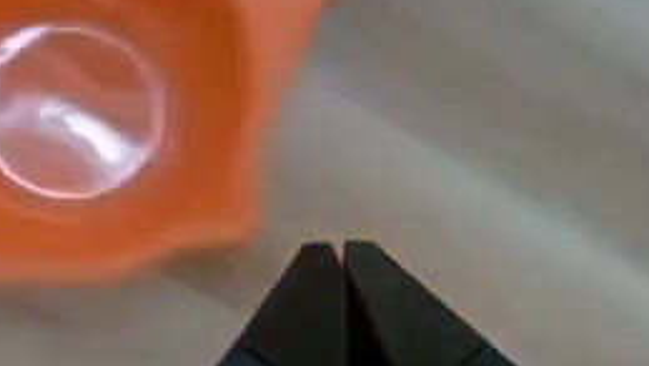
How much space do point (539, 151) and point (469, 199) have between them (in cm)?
1.7

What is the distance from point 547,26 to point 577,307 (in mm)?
53

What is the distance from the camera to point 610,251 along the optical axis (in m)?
0.161

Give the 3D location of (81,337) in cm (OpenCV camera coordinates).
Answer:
(-4.2, 2.7, 13.9)

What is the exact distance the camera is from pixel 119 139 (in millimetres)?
141

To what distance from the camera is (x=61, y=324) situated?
0.139m

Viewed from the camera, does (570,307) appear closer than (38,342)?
No

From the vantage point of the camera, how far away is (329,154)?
0.491ft

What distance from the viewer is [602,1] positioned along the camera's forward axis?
162 mm

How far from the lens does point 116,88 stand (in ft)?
0.464

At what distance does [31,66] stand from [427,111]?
0.237ft

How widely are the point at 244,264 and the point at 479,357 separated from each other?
0.076 m

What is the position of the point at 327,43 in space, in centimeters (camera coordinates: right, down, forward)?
(0.0, -2.6, 15.0)

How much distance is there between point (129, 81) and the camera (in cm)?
14.2

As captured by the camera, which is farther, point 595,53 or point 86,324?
point 595,53

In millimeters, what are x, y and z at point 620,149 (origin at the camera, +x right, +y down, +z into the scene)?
(56, -7, 162)

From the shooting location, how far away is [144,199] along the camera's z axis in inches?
5.51

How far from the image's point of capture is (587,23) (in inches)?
6.36
